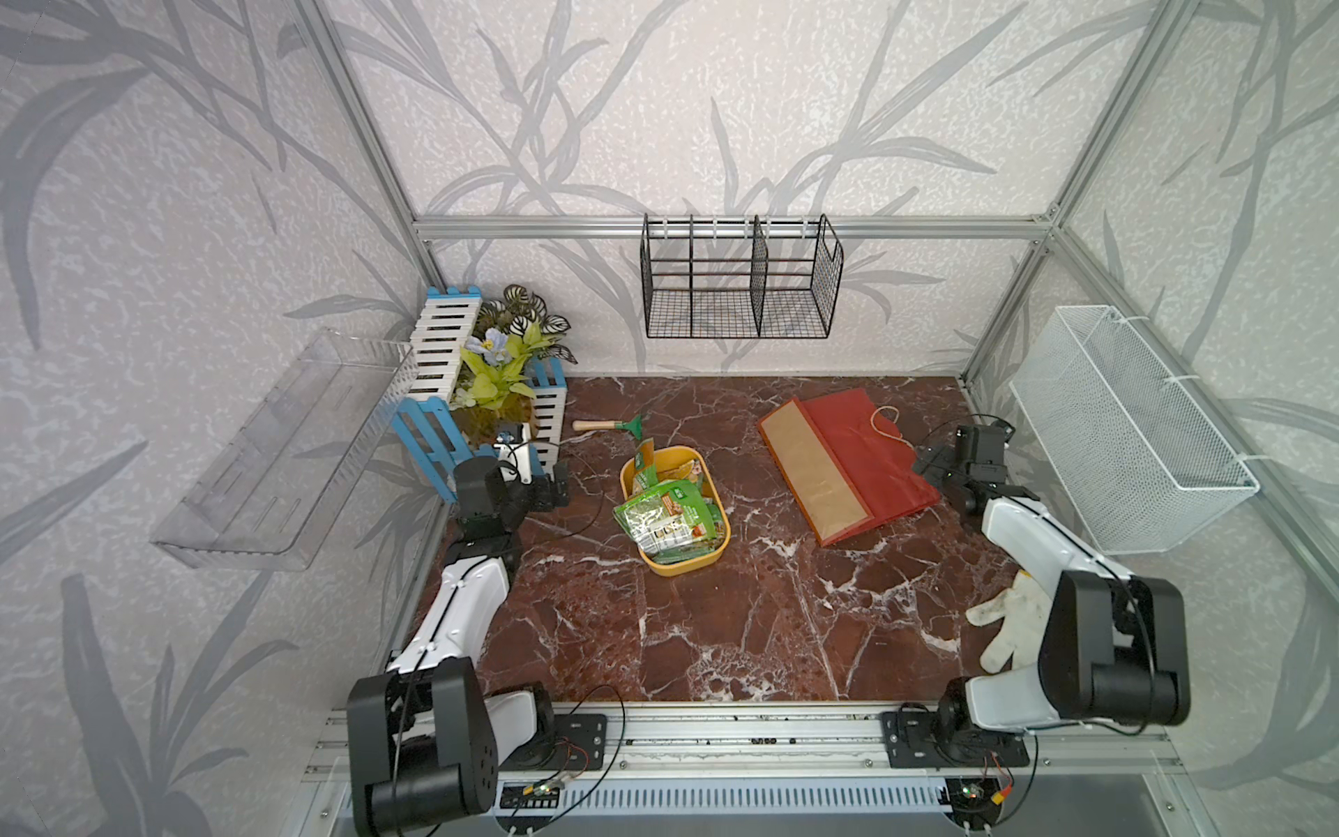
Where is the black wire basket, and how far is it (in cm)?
(699, 277), 107.8 cm
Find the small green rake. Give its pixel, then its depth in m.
(636, 427), 1.161 m
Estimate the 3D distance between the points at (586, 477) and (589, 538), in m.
0.14
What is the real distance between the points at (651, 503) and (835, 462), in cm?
37.7
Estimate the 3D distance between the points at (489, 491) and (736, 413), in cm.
62.1
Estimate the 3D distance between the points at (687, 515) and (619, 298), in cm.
50.2
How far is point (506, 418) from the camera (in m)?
1.05
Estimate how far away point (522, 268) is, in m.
1.05
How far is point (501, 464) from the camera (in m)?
0.79
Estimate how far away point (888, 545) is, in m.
0.96
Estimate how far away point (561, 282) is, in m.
1.08
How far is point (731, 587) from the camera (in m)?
0.91
